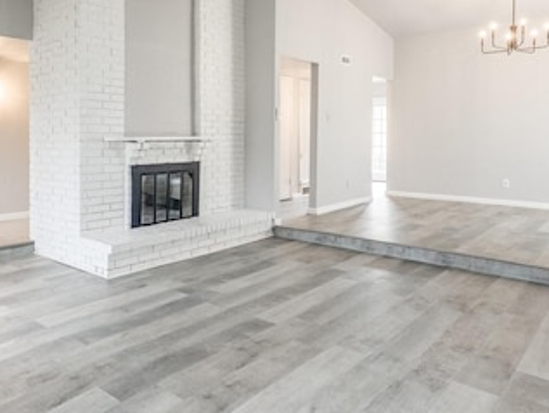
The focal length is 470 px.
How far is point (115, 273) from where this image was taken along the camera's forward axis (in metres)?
4.40

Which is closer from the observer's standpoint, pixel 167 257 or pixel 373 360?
pixel 373 360

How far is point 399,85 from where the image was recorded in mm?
9116

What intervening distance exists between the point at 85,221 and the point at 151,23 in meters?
2.42

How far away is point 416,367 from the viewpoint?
3.02 metres

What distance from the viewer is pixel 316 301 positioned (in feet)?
13.1

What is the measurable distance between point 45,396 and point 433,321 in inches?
103

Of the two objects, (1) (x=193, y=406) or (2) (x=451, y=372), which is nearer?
(1) (x=193, y=406)

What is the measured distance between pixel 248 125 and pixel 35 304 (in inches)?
141

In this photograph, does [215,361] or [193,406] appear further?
[215,361]

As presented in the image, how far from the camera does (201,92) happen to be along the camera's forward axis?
18.8ft

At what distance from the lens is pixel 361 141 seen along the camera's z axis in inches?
321

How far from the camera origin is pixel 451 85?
28.2ft

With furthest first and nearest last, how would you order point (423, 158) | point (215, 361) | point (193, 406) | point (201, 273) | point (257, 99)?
point (423, 158) → point (257, 99) → point (201, 273) → point (215, 361) → point (193, 406)

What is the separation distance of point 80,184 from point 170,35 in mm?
2148

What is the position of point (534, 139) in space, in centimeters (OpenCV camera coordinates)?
(402, -112, 809)

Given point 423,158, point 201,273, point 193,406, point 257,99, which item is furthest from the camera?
point 423,158

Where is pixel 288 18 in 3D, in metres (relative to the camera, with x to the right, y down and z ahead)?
(0.16, -2.50, 6.09)

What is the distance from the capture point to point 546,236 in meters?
6.07

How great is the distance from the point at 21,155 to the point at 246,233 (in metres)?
3.66

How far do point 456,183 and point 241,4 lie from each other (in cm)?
501

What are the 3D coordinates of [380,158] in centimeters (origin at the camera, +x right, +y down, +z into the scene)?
(248, -122, 1194)

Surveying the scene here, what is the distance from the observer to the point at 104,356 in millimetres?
2870
